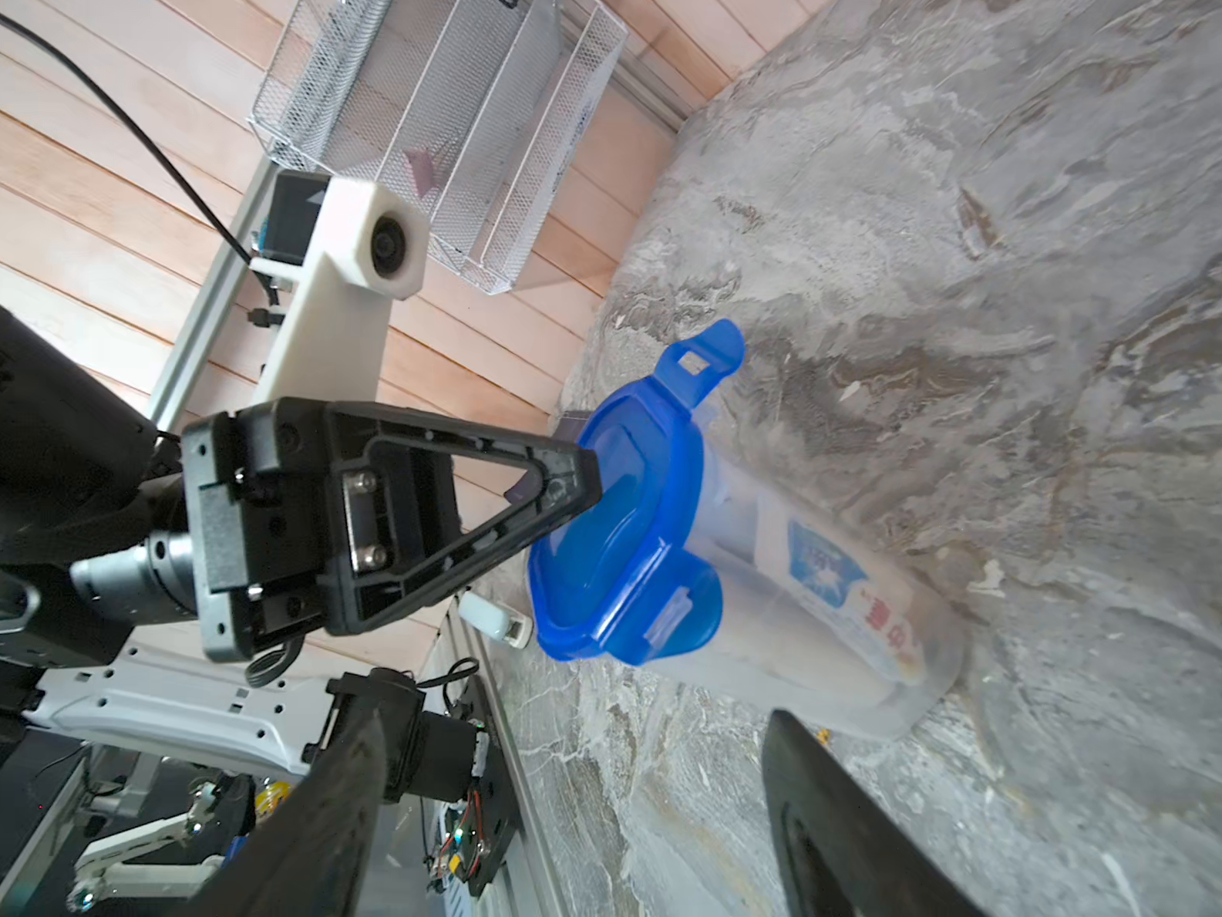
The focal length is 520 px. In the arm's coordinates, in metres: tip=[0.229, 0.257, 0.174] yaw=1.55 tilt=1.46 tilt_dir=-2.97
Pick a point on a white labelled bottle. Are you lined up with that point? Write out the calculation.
White labelled bottle: at (823, 572)
Spot straight below the gripper: (1052, 891)
Offset right in the image ≈ 0.014 m (as if seen from straight overhead; perspective puts the point's pixel left of the landing spot)
Offset up in the image ≈ 0.064 m
Image right, in the arm's axes = (cos(yaw), sin(yaw)) = (cos(1.55), sin(1.55)) = (0.021, 1.000)
Image up, in the arm's axes = (-sin(yaw), cos(yaw)) = (-1.000, 0.021)
Move = offset right × image right + offset up × image up = 0.014 × (0.021, 1.000) + 0.064 × (-1.000, 0.021) = (-0.064, 0.015) m
Goal = tip + move = (0.229, 0.257) + (-0.064, 0.015) = (0.165, 0.272) m
Distance to move = √((-0.064)² + 0.015²) = 0.066 m
Lined up (within 0.02 m)? 0.066 ≥ 0.02, so no
